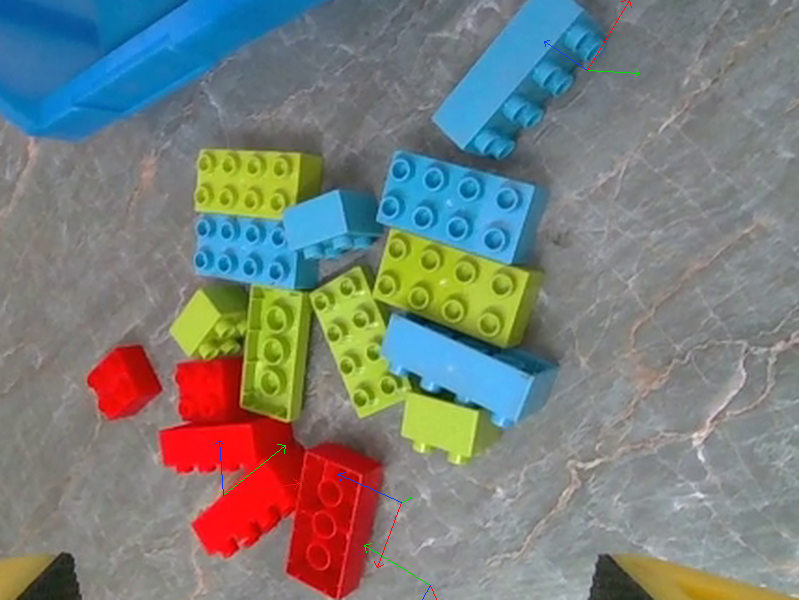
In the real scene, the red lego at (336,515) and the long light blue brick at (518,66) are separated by 20.5 centimeters, point to point.
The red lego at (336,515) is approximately 3.7 centimeters in width.
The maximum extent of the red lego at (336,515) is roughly 6.9 centimeters.
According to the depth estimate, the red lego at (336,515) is 33.2 centimeters from the camera.
